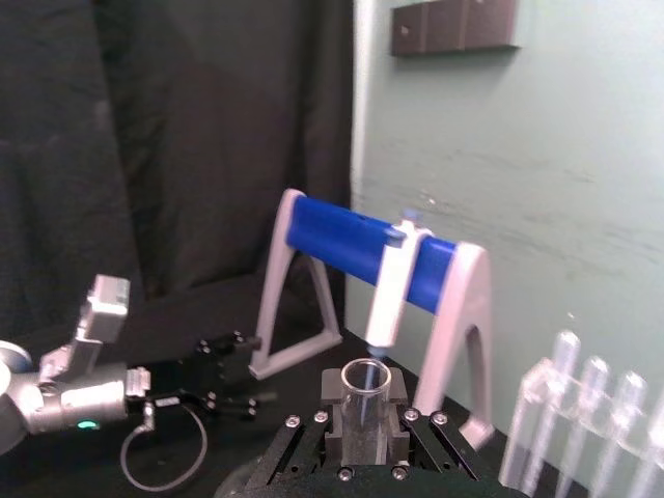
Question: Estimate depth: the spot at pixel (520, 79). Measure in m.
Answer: Approximately 0.688 m.

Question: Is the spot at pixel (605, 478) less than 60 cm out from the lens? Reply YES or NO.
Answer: YES

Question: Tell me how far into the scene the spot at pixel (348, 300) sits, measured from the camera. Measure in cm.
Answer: I'd estimate 120.4 cm.

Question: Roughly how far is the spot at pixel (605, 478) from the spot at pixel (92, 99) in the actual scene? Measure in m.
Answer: Around 0.826 m, point to point.

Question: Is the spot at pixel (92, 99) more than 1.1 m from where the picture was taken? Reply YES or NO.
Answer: NO

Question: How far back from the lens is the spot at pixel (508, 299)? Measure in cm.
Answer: Maybe 79.8 cm.

